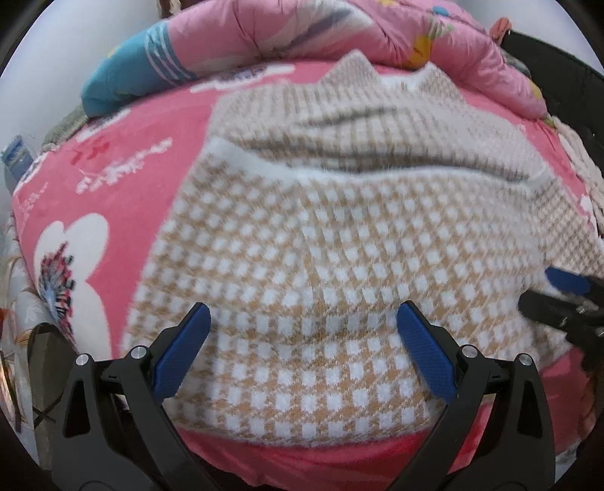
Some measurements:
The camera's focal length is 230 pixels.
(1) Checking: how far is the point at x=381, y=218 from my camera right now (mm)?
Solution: 127 millimetres.
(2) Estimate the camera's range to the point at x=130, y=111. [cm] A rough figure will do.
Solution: 40 centimetres.
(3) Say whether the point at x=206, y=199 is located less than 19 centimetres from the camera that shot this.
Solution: Yep.
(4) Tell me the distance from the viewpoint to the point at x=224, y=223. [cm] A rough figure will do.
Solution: 13 centimetres.
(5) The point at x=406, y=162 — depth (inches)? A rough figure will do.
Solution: 6 inches.
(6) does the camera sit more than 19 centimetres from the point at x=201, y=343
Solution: Nope.
